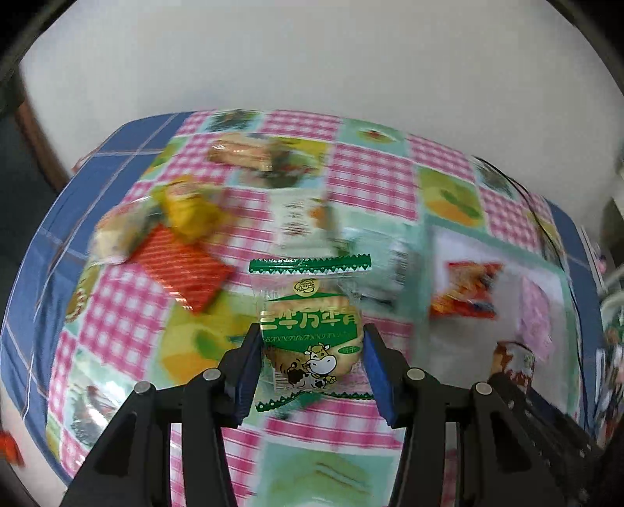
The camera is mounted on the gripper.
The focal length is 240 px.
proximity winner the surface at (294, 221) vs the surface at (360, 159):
surface at (294, 221)
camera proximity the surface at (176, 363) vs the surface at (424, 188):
surface at (176, 363)
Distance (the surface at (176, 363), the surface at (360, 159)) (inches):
13.0
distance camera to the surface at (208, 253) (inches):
9.3
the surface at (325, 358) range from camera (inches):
3.9
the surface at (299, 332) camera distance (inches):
4.1
